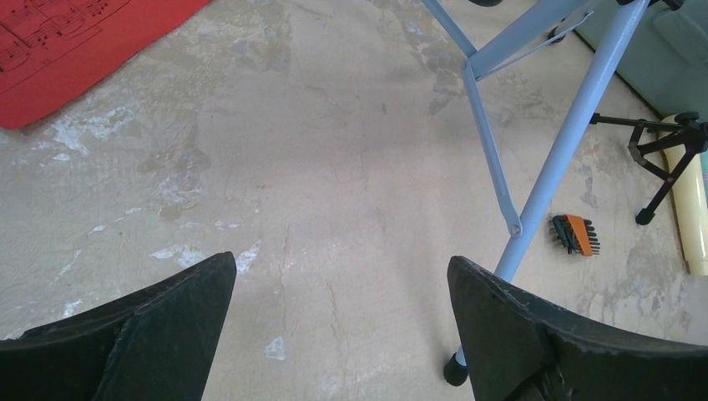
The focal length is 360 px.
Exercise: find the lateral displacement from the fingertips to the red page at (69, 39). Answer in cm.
Something like 19.7 cm to the left.
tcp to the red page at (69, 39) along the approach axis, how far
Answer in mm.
It's 172 mm.
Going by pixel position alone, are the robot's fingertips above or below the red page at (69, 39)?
The robot's fingertips appear below the red page at (69, 39) in the picture.
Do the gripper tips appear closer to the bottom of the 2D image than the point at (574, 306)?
No.
